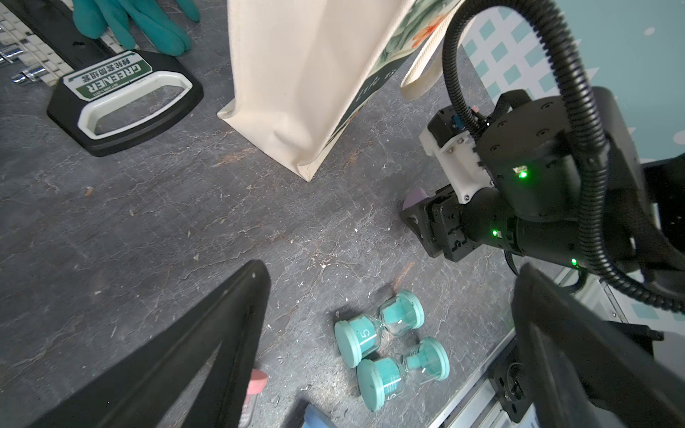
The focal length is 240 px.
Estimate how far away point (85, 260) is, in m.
0.214
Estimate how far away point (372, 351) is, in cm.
28.0
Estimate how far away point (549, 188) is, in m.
0.152
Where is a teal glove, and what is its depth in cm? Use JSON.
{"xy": [96, 14], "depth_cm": 26.1}
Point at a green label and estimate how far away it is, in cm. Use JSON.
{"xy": [120, 70], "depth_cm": 26.3}
